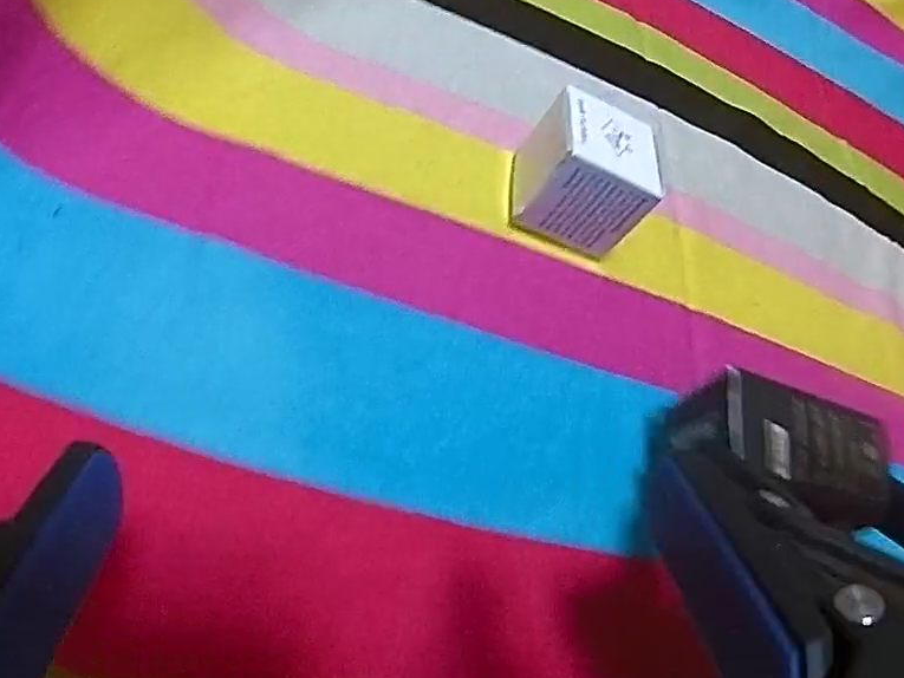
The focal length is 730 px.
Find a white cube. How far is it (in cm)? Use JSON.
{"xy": [589, 180], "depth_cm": 23.4}
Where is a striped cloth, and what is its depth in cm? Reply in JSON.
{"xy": [201, 67], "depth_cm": 24.3}
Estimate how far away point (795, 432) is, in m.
0.185
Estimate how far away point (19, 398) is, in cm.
16.3
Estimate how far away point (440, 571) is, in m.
0.178
